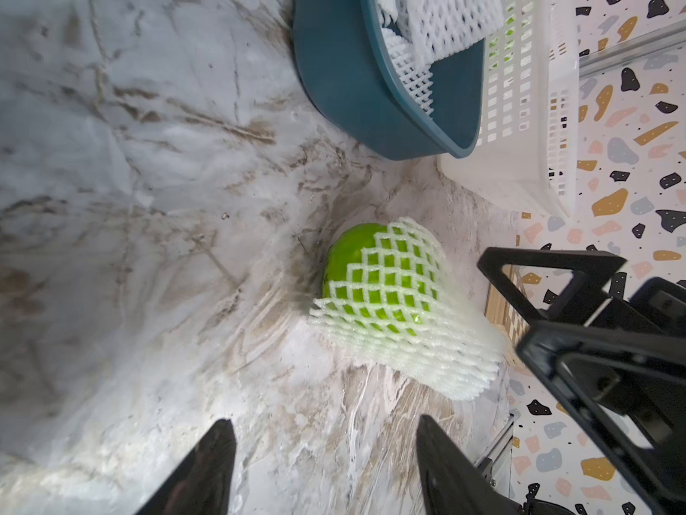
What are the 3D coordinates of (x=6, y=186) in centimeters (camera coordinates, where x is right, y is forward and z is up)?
(-11.0, 8.9, 2.2)

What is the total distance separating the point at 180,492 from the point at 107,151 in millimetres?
115

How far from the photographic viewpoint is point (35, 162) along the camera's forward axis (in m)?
0.09

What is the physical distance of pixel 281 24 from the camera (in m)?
0.17

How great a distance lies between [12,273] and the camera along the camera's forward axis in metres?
0.09

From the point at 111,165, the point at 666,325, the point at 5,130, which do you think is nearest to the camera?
the point at 5,130

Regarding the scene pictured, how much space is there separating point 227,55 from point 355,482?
289mm

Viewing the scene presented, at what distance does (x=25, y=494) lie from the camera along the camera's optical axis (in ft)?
0.30

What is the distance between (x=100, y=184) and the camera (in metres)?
0.11

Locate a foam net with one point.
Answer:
[433,357]

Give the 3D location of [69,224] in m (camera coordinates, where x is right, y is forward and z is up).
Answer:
(-0.100, 0.101, 0.011)

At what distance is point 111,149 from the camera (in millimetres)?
111

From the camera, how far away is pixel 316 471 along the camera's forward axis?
7.74 inches

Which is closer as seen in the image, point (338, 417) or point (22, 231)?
point (22, 231)

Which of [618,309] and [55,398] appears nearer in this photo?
[55,398]

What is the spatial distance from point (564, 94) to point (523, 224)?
28.2cm

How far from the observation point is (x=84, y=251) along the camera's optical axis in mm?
104

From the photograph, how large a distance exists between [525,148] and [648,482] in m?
0.22
